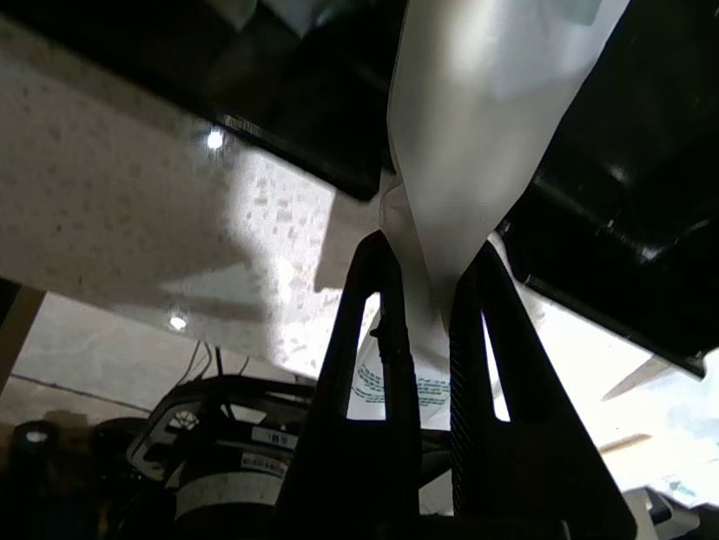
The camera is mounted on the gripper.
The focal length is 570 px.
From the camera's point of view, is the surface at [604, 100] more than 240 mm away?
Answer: No
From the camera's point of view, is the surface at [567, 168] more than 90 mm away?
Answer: Yes
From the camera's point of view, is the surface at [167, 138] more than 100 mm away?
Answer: Yes
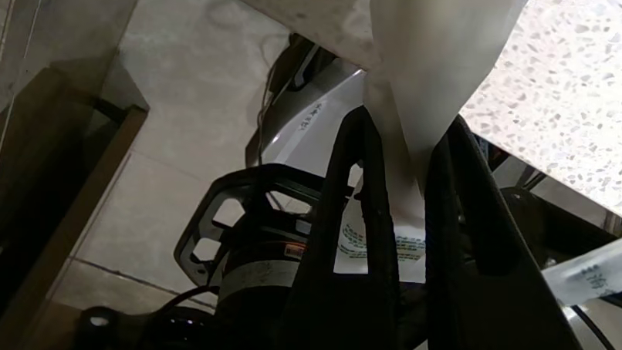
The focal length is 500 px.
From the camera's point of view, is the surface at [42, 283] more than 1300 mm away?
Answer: No
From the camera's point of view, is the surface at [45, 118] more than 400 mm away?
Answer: Yes
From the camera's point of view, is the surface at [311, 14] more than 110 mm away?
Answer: Yes
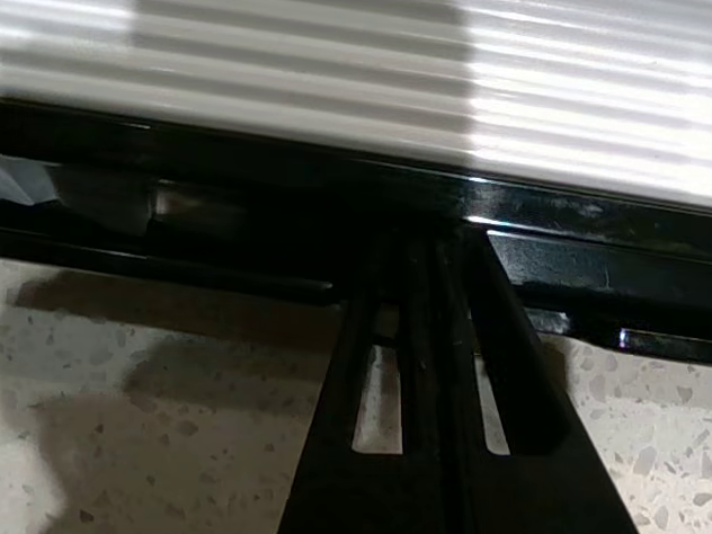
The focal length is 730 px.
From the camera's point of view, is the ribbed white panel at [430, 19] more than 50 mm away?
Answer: Yes
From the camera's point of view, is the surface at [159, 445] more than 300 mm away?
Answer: No
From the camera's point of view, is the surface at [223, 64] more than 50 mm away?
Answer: Yes
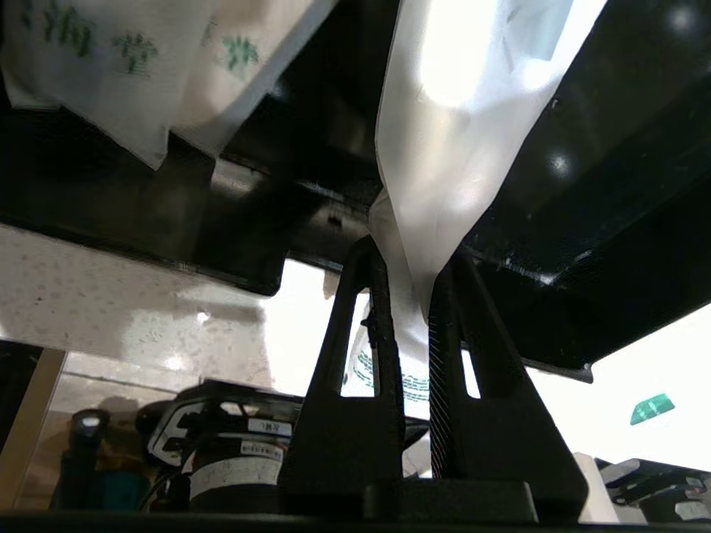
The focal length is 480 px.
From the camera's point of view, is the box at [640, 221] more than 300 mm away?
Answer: No
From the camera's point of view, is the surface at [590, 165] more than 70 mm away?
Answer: Yes
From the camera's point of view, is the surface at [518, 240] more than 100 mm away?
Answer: Yes
